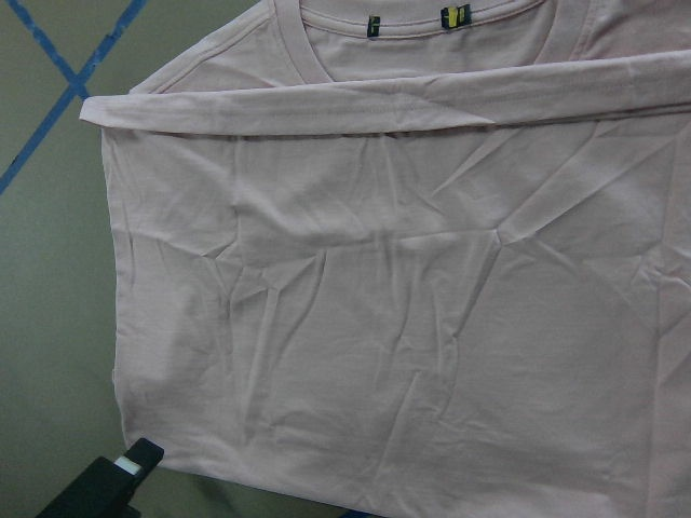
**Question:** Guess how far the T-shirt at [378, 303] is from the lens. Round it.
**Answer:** around 14 inches

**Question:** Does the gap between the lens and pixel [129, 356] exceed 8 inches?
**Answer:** yes

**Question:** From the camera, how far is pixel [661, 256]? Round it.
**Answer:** around 11 inches

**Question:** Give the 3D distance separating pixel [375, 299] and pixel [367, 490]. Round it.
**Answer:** around 6 inches

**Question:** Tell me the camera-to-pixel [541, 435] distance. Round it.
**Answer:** around 13 inches

